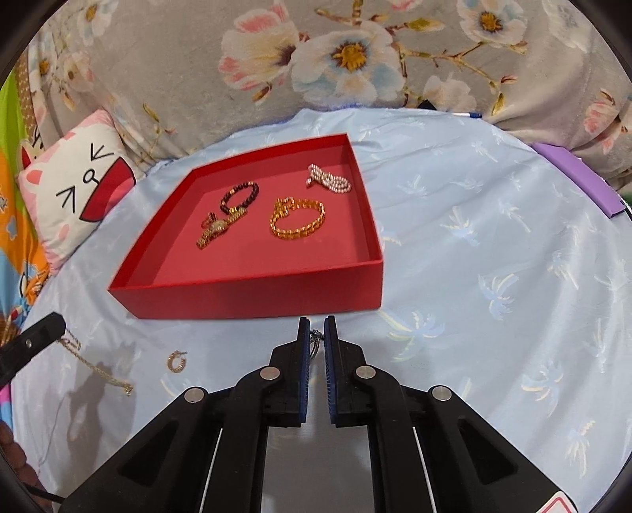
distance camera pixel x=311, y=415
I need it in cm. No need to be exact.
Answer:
13
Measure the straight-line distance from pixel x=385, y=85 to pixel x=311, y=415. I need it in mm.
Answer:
549
